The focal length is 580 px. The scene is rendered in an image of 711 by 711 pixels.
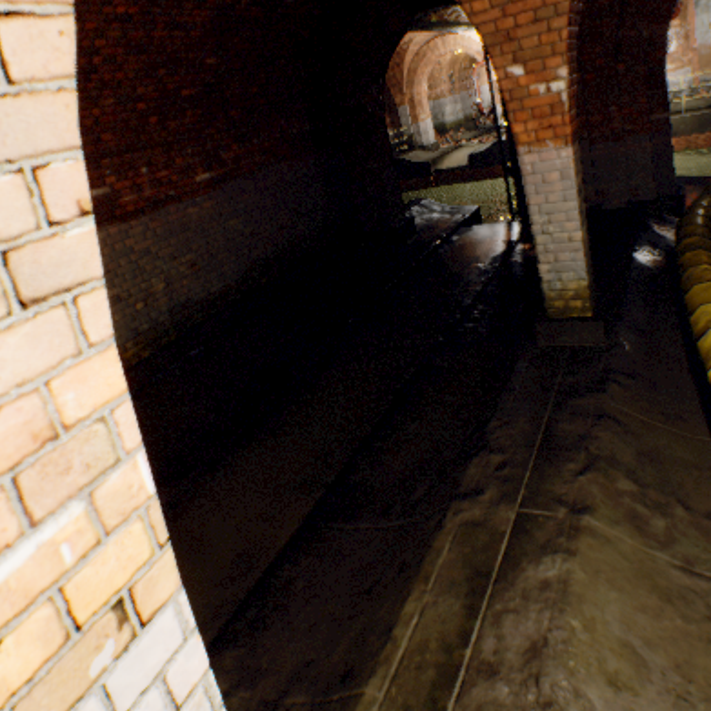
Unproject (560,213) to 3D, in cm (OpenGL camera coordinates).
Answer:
(181, 126, -485)

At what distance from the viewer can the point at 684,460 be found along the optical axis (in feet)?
13.1

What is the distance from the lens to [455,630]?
3063mm

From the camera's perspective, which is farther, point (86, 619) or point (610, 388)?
point (610, 388)

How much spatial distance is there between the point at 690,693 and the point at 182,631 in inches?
104

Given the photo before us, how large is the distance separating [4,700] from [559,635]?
260cm

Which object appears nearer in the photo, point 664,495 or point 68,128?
point 68,128

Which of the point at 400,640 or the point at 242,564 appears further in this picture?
the point at 242,564

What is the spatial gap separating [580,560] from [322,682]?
57.7 inches

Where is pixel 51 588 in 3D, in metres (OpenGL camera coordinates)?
(-0.41, -0.31, -0.89)

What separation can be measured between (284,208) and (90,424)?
8837 mm

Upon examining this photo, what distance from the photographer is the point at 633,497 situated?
3665mm

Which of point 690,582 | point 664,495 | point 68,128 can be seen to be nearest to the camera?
point 68,128

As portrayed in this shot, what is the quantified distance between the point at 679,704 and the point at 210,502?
12.7 feet

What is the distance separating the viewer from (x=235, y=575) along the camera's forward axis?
4.57 meters

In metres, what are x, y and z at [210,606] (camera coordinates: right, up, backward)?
(-0.97, -1.66, -4.37)

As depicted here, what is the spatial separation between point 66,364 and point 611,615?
9.81 ft

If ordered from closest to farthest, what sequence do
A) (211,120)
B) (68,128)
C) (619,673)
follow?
(68,128), (619,673), (211,120)

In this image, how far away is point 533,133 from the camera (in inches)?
181

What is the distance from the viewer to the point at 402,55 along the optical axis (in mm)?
22618

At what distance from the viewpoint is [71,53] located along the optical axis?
0.77 m

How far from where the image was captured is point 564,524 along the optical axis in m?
3.45

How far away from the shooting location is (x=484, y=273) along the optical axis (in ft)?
30.0
